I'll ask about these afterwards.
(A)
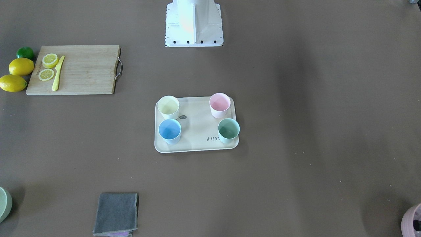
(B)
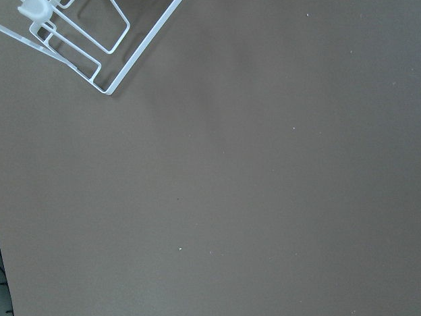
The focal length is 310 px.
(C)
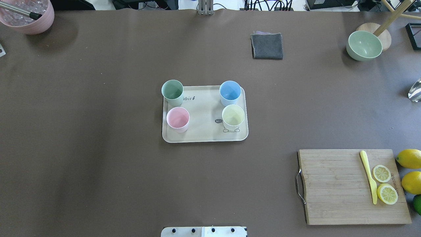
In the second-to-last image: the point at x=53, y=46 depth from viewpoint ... 40.0 cm.
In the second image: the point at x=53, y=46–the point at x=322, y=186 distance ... 37.6 cm.
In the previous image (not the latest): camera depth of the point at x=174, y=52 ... 38.4 cm.
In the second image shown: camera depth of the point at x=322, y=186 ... 36.8 cm.
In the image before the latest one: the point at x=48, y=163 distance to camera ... 40.5 cm.
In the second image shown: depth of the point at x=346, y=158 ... 36.5 cm.
